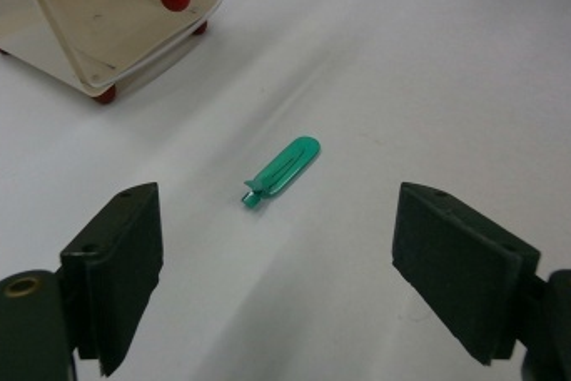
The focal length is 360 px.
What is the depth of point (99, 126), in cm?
23.7
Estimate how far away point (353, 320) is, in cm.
14.8
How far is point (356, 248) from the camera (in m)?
0.167
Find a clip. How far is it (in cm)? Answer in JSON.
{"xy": [281, 171], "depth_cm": 19.1}
